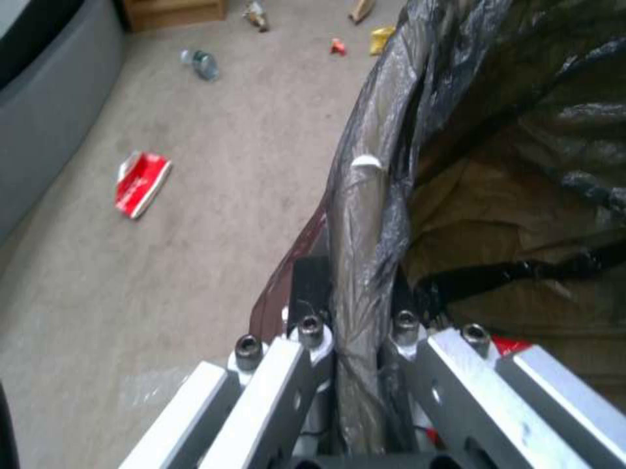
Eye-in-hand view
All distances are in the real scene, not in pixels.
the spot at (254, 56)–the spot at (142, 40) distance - 508 millimetres
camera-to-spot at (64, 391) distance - 547 millimetres
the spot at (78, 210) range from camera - 759 millimetres
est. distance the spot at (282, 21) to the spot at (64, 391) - 1180 millimetres
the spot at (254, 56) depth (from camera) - 1144 millimetres
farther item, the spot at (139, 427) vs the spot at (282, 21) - The spot at (282, 21)
